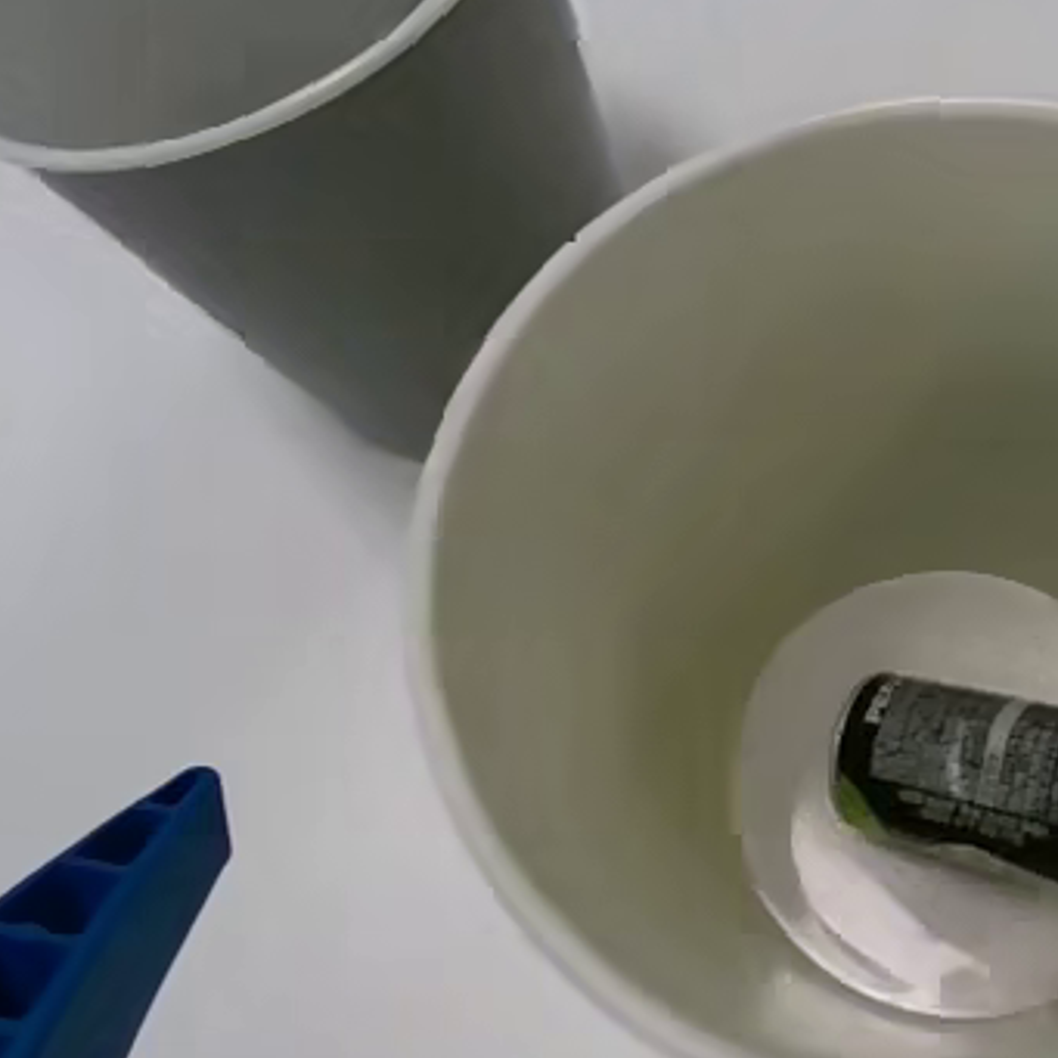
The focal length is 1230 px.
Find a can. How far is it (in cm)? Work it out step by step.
Position in the image: (994, 786)
Endpoints: (985, 854), (1029, 702)
Apparent span = √((1029 - 985)² + (854 - 702)²) = 158 px
Physical span ≈ 4.6 cm
Distance from the camera = focal length × physical span / apparent span = 1230 × 4.6 / 158 = 35.8 cm
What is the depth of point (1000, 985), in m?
0.373
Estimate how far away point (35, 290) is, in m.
0.623
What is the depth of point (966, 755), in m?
0.353
